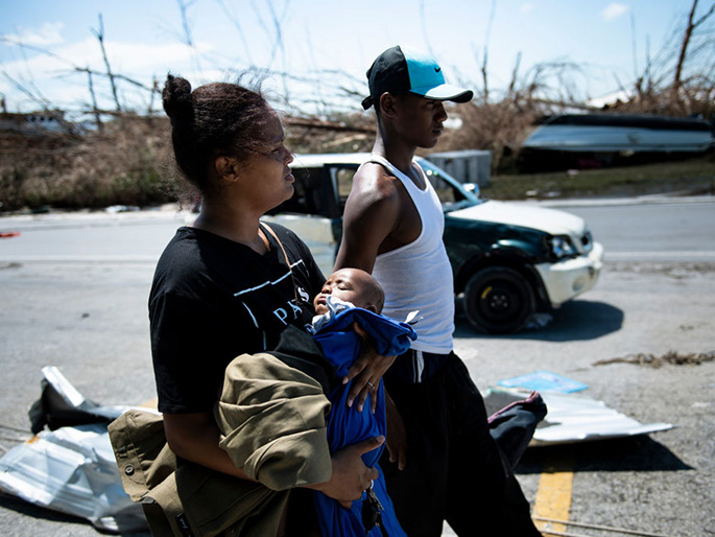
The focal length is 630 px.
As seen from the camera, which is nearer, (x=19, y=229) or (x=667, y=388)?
(x=667, y=388)

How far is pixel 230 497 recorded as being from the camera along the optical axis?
153 cm

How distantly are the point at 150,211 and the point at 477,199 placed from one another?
16301 millimetres

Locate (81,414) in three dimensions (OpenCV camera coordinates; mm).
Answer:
(-1543, 816, 3557)

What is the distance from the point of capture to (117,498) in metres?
3.18

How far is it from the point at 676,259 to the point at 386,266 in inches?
318

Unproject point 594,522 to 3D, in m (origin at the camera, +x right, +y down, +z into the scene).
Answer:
(1.16, 1.24, 3.06)

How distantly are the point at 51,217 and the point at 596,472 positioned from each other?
2224cm

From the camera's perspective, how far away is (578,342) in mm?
5980

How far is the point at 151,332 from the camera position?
5.09 ft

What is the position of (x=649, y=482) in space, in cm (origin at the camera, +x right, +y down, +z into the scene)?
(156, 114, 335)

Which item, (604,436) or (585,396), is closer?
(604,436)

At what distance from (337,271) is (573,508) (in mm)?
2044

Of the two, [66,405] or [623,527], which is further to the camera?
[66,405]

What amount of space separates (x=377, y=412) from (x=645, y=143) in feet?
70.1

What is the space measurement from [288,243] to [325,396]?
0.69 m

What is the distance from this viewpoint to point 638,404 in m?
4.36

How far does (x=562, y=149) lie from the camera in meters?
20.7

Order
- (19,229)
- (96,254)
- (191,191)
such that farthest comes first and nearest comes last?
(19,229), (96,254), (191,191)

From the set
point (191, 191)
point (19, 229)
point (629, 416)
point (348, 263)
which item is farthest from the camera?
point (19, 229)

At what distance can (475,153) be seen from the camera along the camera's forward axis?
18.7 metres

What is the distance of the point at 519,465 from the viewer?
373 centimetres

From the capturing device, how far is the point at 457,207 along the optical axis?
696 cm
